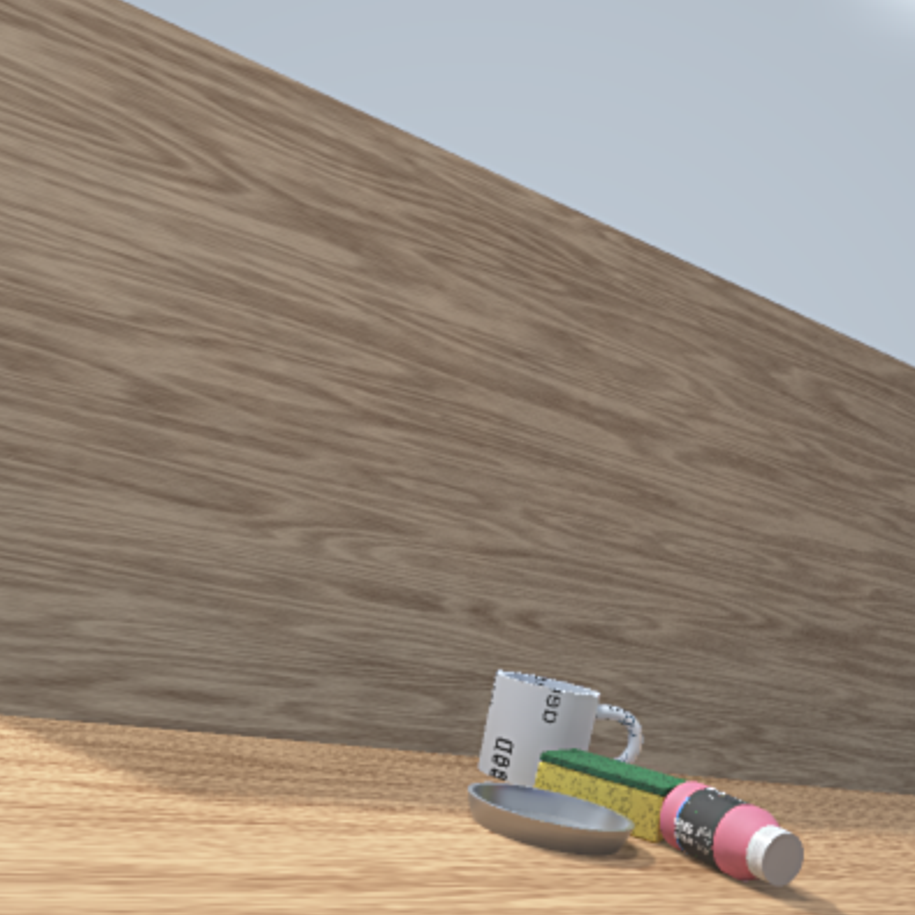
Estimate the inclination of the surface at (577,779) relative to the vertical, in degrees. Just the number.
2

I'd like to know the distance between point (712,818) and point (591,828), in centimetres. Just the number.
8

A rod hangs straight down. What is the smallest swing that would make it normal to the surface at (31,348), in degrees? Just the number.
90

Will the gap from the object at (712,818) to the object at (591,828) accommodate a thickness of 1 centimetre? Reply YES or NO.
YES.

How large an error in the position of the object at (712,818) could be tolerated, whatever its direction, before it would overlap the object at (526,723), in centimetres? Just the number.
13

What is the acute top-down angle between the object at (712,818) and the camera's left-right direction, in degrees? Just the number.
63

